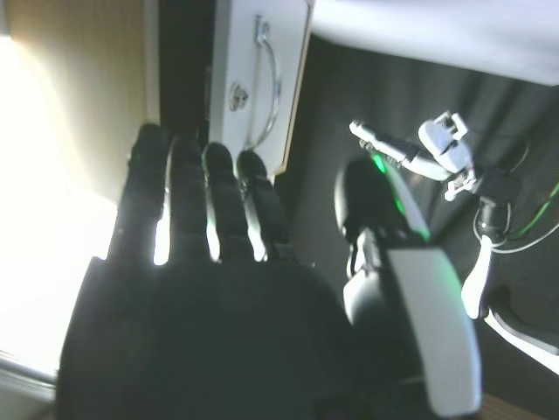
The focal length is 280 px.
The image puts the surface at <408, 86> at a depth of 0.872 m.
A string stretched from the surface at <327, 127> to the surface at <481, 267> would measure 0.698 m.
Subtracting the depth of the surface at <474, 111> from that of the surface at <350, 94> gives 0.148 m.
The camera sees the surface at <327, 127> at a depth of 1.041 m.
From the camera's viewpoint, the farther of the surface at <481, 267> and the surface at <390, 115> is the surface at <390, 115>.
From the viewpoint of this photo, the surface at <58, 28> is 0.252 m away.
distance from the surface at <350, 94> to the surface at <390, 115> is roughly 0.158 m
